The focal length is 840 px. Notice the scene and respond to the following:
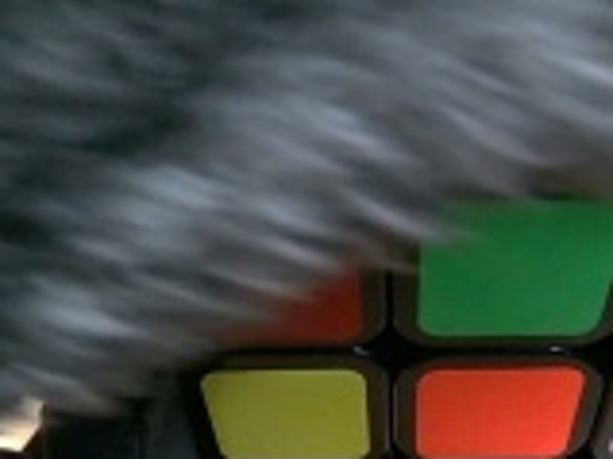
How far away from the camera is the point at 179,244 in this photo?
0.065m

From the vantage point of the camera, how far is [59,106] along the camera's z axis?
63 millimetres

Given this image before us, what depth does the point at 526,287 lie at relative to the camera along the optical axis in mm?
70

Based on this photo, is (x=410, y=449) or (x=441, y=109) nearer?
(x=441, y=109)

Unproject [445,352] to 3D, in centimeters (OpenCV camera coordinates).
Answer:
(1.3, 1.1, 7.6)

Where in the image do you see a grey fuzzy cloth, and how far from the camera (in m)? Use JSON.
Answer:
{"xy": [48, 136], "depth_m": 0.064}

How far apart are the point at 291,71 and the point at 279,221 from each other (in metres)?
0.011

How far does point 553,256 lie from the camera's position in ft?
0.224

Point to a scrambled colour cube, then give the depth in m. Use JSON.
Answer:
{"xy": [495, 406], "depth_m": 0.080}

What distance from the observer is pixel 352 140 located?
6.2 cm

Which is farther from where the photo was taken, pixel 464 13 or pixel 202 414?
pixel 202 414

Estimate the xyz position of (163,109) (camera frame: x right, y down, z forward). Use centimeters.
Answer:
(-1.0, -0.9, 6.4)

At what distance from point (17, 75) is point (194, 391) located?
3.5 centimetres

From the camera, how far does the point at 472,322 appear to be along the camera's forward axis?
7.4cm

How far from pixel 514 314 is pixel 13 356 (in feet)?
0.139

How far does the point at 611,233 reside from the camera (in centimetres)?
6.7

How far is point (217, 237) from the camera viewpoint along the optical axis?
0.214ft

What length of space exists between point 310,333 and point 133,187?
2.2cm
